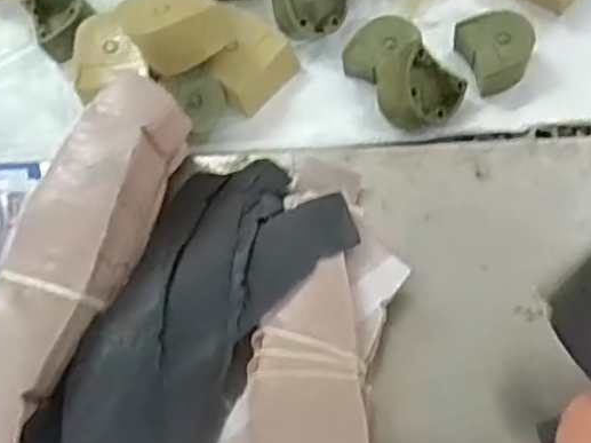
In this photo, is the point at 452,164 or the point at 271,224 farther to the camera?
the point at 452,164

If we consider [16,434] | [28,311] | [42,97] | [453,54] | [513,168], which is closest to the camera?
[16,434]

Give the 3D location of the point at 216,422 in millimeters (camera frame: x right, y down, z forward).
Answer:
(-34, 88, 310)

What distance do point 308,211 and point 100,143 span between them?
0.342ft

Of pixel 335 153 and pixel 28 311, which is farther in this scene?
pixel 335 153

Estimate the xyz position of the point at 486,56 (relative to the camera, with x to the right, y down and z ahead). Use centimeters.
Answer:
(11.7, -10.1, 40.3)

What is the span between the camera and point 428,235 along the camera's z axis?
36.0 centimetres

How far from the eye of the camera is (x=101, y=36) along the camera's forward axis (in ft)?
1.463

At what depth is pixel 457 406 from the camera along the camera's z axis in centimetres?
32.6

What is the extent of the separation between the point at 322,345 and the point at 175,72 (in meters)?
0.194

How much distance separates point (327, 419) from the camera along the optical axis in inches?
11.71

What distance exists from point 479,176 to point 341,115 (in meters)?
0.098

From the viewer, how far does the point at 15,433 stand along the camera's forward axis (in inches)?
11.05

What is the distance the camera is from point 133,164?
330 millimetres

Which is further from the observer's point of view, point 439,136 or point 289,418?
point 439,136

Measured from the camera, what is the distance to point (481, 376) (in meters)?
0.325

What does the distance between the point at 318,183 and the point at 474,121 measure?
0.108m

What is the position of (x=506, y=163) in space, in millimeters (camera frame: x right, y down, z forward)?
(119, -33, 370)

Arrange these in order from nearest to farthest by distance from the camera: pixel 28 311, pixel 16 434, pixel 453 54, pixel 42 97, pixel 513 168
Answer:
1. pixel 16 434
2. pixel 28 311
3. pixel 513 168
4. pixel 453 54
5. pixel 42 97

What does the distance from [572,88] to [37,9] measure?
0.361 m

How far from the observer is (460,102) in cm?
40.0

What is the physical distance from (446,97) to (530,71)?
64 mm

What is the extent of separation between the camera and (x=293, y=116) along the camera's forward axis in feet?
1.391
